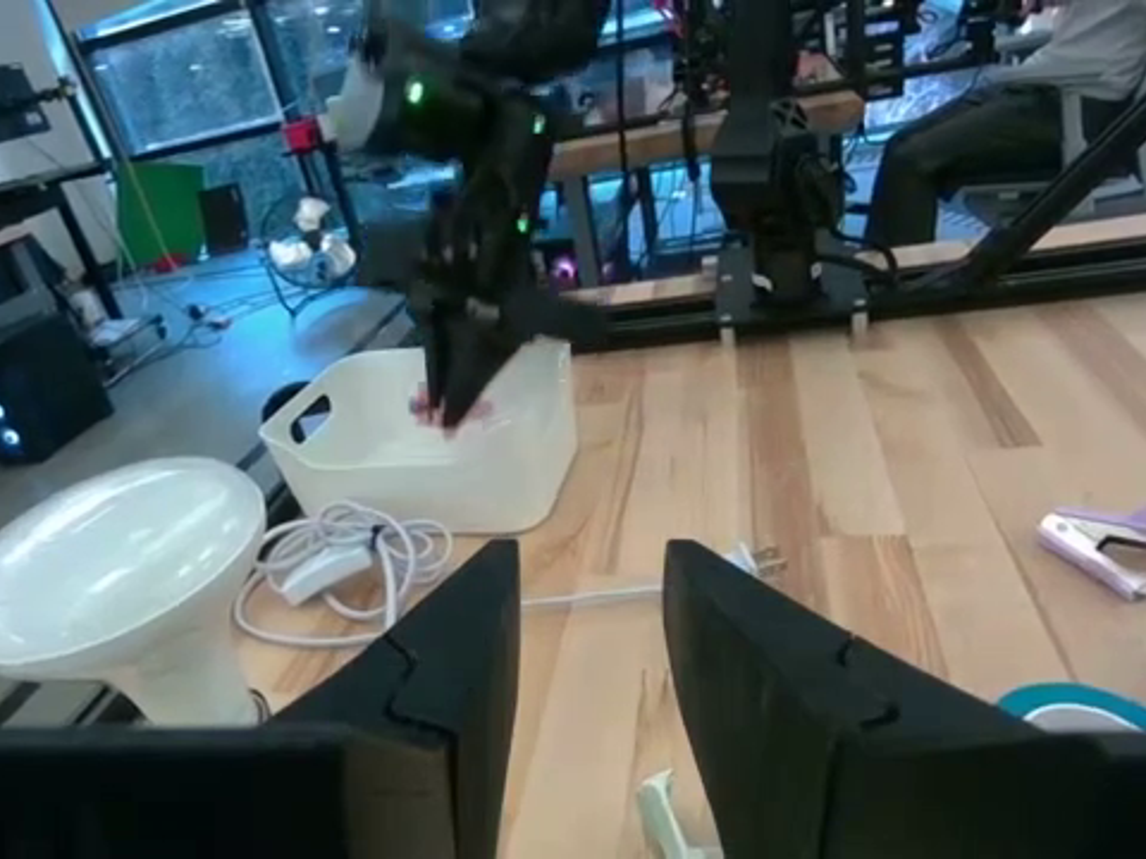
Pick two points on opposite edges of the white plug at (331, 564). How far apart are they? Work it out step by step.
True size ≈ 5.7 cm
Opposite edges: (283, 591), (365, 547)
Apparent size = √((365 - 283)² + (591 - 547)²) = 93 px
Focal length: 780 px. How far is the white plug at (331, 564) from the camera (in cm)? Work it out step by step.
Distance = focal length · true size / apparent size = 780 · 5.7 / 93 = 47.8 cm
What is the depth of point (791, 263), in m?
0.649
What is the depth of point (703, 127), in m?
1.716
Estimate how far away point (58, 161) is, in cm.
373.0
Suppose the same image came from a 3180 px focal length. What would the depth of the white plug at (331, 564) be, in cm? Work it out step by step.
Distance = focal length · true size / apparent size = 3180 · 5.7 / 93 = 194.9 cm
